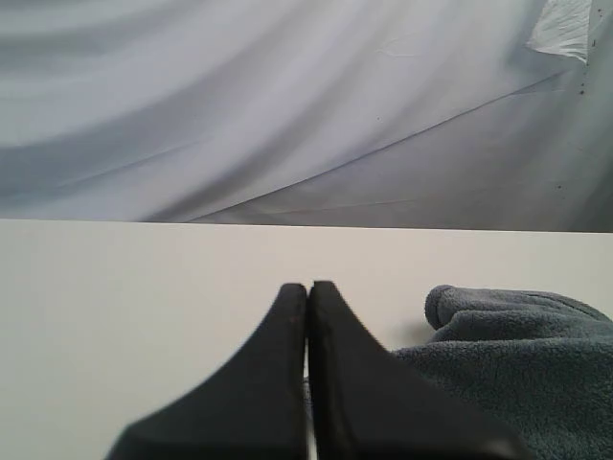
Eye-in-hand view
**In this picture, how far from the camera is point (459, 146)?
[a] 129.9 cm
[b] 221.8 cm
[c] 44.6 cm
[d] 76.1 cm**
d

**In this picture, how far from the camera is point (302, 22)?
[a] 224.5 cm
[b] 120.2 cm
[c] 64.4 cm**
c

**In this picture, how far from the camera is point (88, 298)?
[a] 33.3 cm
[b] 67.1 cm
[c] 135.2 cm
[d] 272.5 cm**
a

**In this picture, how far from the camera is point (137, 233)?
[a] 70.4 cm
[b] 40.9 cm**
b

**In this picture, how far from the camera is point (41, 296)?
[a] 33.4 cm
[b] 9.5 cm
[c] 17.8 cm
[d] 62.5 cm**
a

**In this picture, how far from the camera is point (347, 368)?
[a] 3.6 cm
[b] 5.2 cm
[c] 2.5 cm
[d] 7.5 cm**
d

